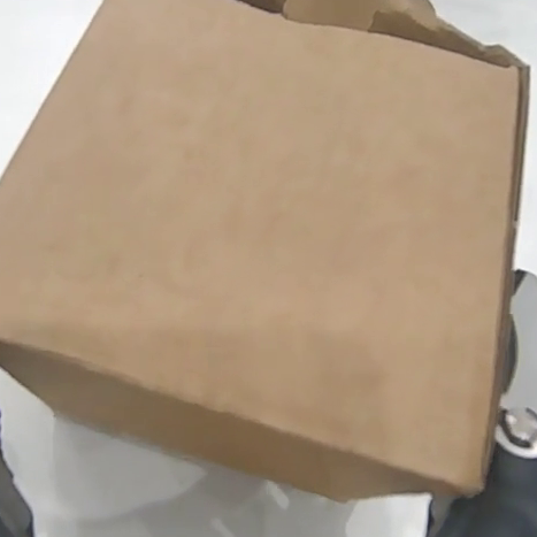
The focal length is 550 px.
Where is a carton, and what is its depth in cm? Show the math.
Location: (259, 231)
Opposite edges: (19, 144), (512, 286)
Size in pixels = sqrt((512 - 19)^2 + (286 - 144)^2) = 513 px
True size: about 8.0 cm
Distance = focal length * true size / size in pixels = 550 * 8.0 / 513 = 8.6 cm
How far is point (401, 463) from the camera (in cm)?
6.8
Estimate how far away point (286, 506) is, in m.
0.141
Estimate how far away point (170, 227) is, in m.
0.082
